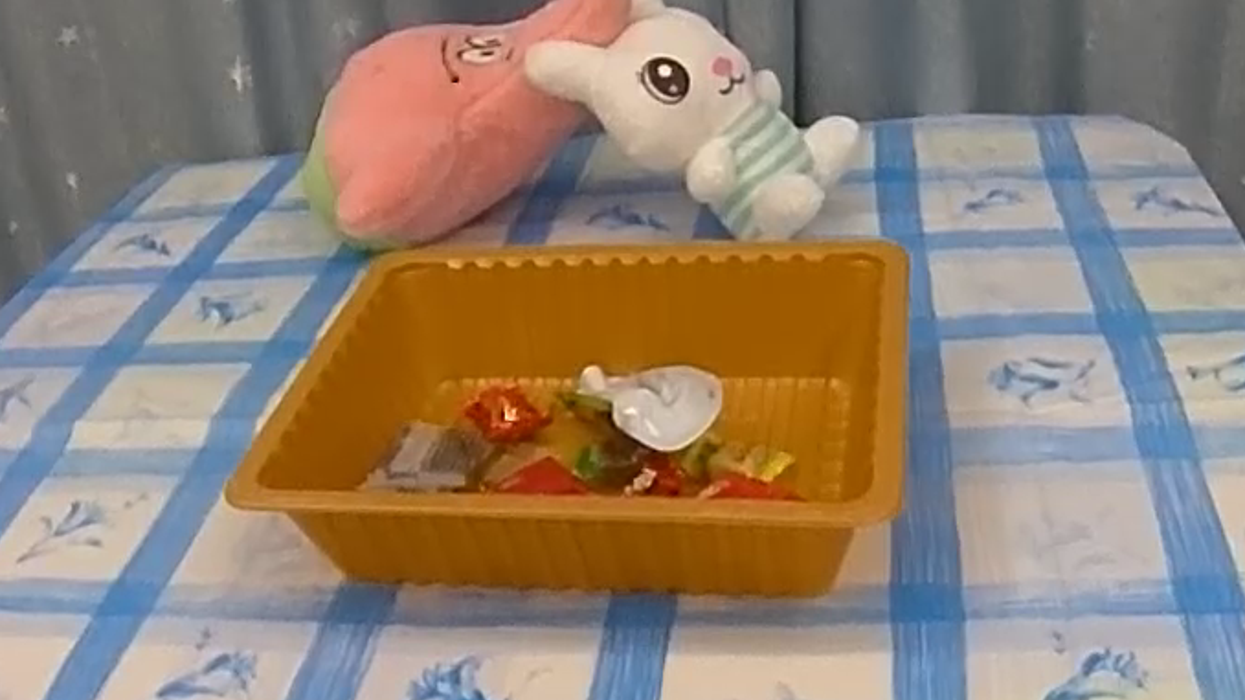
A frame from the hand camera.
Operator: If a detector's box slid from the white rabbit plush located at (674, 92) onto the pink plush located at (439, 125) by mistake, did it slide left or right?
Robot: Left
Operator: Keeping the pink plush located at (439, 125) visible while masking the white rabbit plush located at (674, 92), from which side of the image should a card slide in: left or right?
Robot: Right
